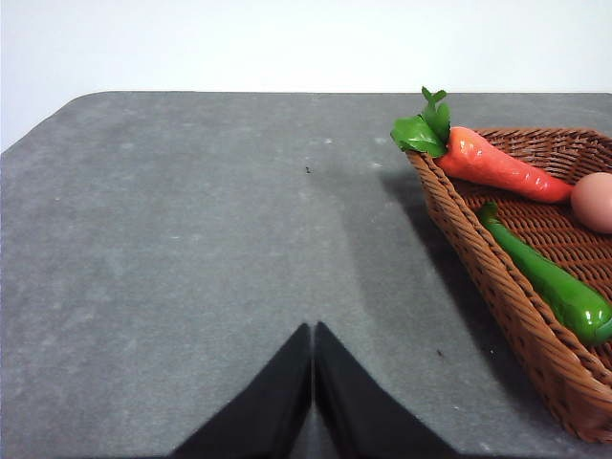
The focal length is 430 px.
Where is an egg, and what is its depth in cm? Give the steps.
Location: (591, 193)
Edge pixels: (591, 174), (591, 229)
Size in the image = 229 - 174 = 55 px
Actual size ≈ 4.7 cm
Distance from the camera = focal length * actual size / size in the image = 430 * 4.7 / 55 = 36.7 cm
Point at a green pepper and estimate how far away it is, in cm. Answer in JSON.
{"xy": [583, 311], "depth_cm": 24.5}
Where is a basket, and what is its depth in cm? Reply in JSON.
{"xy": [570, 373], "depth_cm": 18.6}
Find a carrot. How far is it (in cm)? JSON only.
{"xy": [460, 150], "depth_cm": 36.3}
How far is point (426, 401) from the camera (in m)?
0.243
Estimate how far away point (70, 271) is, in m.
0.334
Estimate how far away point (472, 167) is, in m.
0.368
